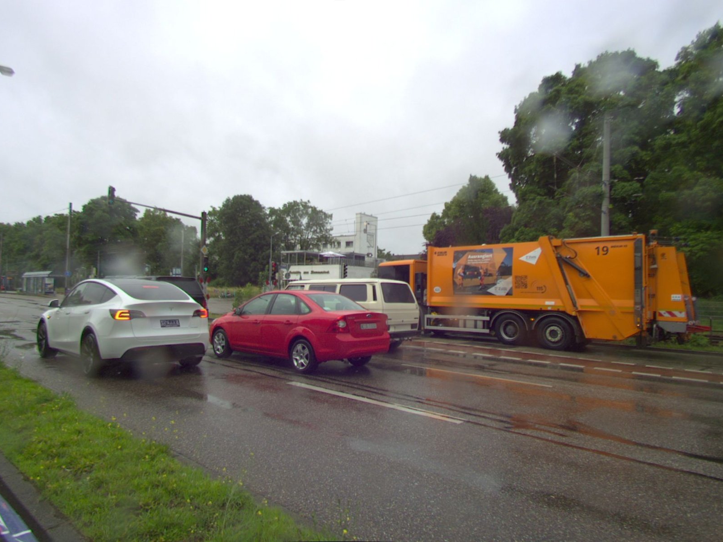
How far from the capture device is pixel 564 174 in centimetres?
3010

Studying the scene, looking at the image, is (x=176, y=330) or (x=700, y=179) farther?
(x=700, y=179)

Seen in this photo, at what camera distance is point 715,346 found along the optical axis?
13699 millimetres

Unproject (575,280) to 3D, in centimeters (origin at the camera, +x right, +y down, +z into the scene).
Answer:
(617, 27, 1331)

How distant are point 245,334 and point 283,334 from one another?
1.15 m

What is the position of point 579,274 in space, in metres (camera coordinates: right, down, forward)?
(6.25, 0.09, 13.28)

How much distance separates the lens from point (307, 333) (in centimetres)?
791

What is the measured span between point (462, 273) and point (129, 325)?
37.1 ft

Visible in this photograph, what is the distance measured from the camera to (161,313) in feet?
22.6

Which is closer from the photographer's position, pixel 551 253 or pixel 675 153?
pixel 551 253

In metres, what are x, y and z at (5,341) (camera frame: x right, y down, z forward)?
(-5.52, 1.07, 6.76)

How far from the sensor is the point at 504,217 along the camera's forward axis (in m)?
44.6

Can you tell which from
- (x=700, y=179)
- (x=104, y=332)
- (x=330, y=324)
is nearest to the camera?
(x=104, y=332)

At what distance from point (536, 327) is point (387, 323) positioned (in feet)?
24.6

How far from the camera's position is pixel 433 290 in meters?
16.3

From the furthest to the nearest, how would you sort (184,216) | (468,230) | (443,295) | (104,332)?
(468,230) → (184,216) → (443,295) → (104,332)

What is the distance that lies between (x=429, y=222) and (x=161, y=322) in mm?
58326

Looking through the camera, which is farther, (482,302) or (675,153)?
(675,153)

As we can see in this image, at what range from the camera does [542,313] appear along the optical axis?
13.7 metres

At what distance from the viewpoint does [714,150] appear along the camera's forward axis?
2555cm

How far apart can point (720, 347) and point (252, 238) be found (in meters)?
72.3

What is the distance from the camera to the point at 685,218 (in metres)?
27.2

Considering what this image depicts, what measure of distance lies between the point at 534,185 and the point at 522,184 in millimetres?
5992
